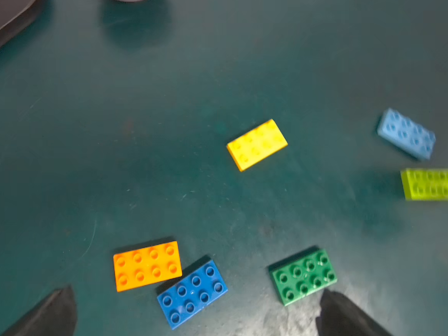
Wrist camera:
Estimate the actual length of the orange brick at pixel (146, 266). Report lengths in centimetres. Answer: 6.5
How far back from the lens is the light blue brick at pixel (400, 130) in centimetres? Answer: 32.0
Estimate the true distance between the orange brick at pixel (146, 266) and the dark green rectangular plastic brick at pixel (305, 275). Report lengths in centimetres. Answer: 16.4
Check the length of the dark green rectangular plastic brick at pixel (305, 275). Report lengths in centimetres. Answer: 6.2
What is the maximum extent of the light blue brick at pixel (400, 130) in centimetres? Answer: 6.9
